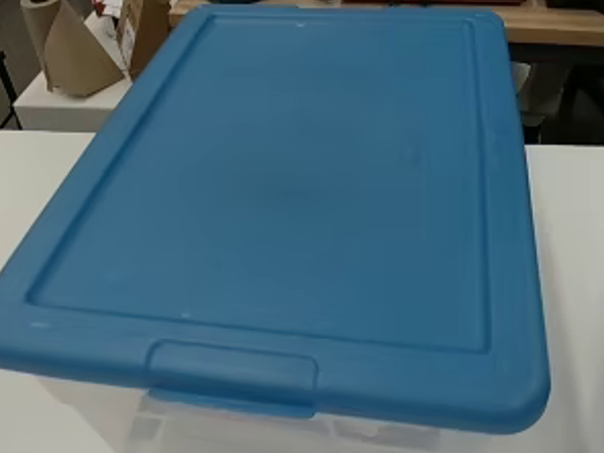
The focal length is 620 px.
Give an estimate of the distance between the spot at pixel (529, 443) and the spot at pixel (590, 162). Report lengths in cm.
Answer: 37.3 centimetres.
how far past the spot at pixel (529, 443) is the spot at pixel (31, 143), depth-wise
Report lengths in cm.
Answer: 30.2 centimetres.
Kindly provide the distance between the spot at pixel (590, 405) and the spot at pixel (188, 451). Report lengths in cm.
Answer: 32.3 centimetres.
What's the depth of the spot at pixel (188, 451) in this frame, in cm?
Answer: 48.2 centimetres.
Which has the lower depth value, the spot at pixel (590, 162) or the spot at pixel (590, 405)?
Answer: The spot at pixel (590, 405).
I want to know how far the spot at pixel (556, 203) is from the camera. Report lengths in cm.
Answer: 67.4 centimetres.
